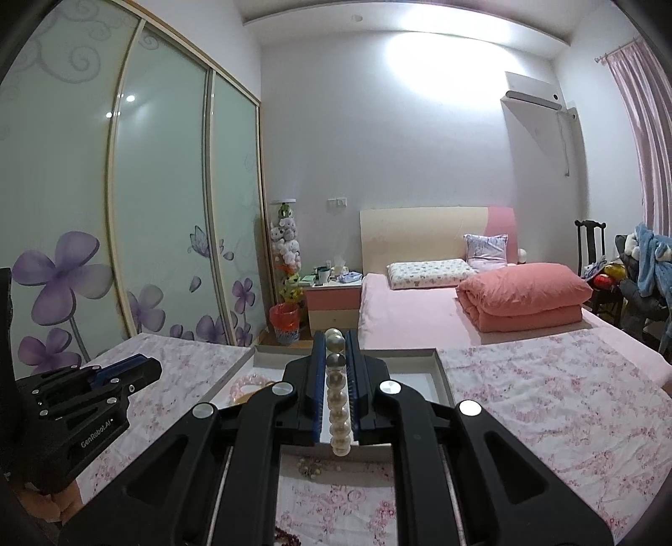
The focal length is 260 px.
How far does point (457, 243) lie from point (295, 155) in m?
1.642

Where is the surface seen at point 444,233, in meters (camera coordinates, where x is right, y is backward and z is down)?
(0.933, -2.060, -0.338)

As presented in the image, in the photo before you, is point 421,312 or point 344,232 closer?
point 421,312

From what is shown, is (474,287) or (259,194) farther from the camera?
(259,194)

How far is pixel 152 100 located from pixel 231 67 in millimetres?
1011

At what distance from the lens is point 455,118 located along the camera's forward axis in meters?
1.900

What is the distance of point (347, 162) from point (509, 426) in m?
2.242

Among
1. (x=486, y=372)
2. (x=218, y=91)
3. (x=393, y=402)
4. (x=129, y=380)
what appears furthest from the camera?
(x=218, y=91)

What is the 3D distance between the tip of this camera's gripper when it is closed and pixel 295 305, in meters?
2.062

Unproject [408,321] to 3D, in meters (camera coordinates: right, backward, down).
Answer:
(0.376, -1.282, 0.251)

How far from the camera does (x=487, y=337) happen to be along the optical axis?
100.6cm

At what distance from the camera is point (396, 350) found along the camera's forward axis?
40.5 centimetres

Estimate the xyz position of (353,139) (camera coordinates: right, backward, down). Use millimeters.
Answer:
(159, -2089, -1184)

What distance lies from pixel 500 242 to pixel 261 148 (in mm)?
2356

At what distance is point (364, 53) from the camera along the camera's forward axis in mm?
1876

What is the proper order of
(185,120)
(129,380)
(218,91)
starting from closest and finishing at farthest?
(129,380), (185,120), (218,91)

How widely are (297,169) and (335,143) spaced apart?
414mm

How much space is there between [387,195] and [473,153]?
0.927 metres

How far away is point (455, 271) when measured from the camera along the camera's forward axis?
1.756 metres

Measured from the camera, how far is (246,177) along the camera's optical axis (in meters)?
1.975

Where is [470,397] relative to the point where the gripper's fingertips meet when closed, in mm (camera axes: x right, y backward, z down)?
(189, -170, 139)

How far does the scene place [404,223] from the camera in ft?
6.932

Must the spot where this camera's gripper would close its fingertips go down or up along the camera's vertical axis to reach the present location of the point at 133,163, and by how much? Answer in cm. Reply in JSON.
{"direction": "up", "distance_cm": 54.0}

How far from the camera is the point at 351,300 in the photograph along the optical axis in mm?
2005

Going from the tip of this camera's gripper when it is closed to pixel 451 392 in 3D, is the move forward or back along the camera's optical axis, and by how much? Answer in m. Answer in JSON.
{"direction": "forward", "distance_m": 0.146}

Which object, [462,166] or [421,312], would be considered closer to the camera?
[421,312]

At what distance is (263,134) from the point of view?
7.164ft
